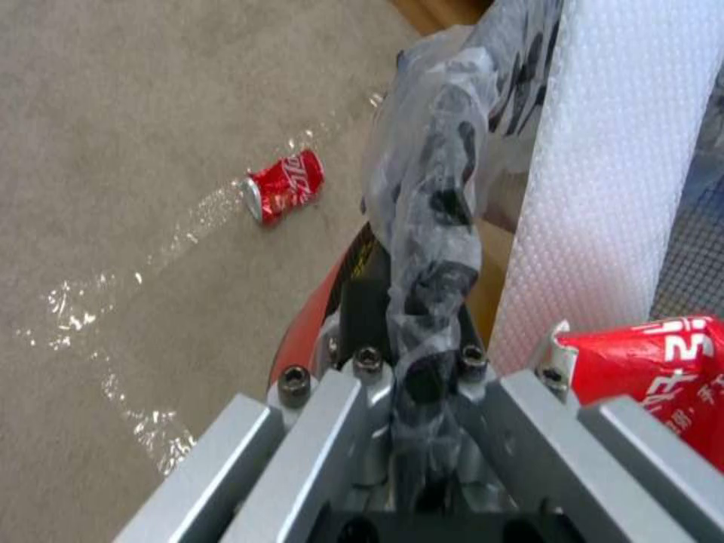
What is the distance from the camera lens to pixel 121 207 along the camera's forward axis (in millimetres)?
502

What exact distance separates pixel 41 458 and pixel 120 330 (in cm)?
11.9

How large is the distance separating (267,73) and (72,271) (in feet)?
1.362

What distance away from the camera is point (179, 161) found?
0.561 meters

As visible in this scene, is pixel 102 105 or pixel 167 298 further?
pixel 102 105

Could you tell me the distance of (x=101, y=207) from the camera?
0.492 m

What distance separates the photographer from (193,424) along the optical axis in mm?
435

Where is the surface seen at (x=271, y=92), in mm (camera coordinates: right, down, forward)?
(-168, -247, 683)

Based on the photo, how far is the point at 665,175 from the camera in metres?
0.131

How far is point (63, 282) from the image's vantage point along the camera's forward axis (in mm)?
442

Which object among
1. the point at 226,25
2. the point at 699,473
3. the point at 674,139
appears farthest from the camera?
the point at 226,25

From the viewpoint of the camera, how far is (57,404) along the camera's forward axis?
0.395 metres

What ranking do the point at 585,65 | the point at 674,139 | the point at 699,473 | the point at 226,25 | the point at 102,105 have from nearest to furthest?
the point at 699,473, the point at 585,65, the point at 674,139, the point at 102,105, the point at 226,25

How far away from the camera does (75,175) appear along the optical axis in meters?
0.495

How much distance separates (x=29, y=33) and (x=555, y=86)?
2.447 ft

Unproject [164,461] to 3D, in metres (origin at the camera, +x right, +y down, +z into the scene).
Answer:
(-0.222, 0.162, 0.411)

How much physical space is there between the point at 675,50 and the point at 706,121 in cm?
4.9

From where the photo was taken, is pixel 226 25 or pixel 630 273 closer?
pixel 630 273

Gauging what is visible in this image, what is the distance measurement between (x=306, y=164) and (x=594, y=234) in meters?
0.505

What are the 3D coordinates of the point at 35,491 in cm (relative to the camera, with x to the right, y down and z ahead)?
(-32.5, 16.5, 36.3)

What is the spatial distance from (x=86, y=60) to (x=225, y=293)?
36.5 centimetres

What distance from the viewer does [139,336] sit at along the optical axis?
450 mm

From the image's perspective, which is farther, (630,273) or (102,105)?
(102,105)
